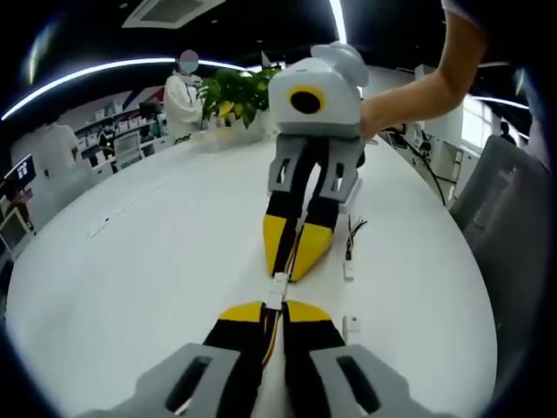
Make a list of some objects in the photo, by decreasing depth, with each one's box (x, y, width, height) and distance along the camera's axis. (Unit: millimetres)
computer monitor: [139, 100, 23, 38], 2931 mm
green potted plant: [198, 68, 82, 62], 523 mm

